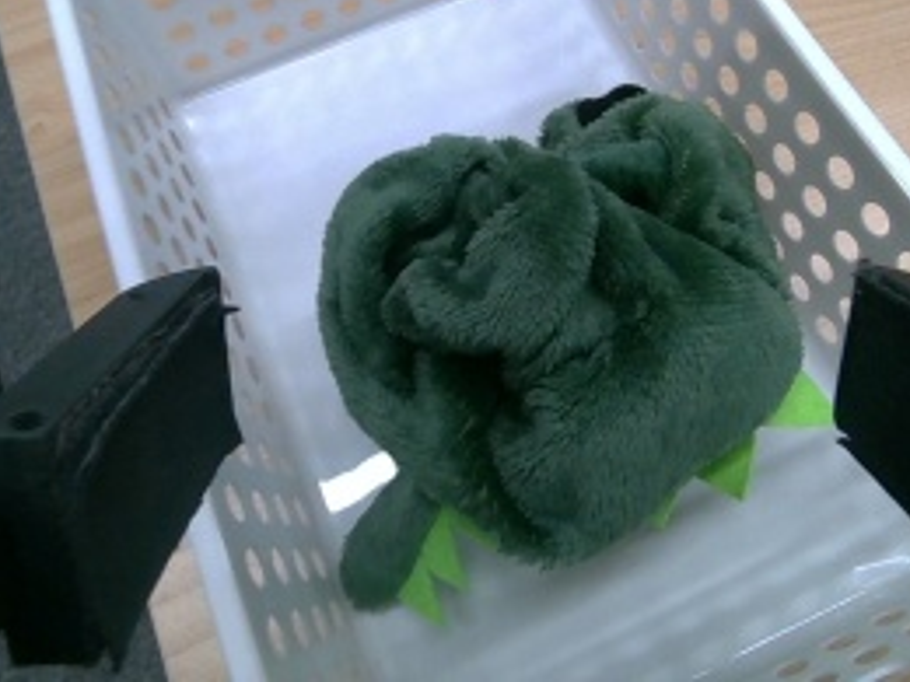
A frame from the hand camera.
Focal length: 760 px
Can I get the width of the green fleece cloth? about 10.7 cm
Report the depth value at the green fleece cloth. about 14.6 cm
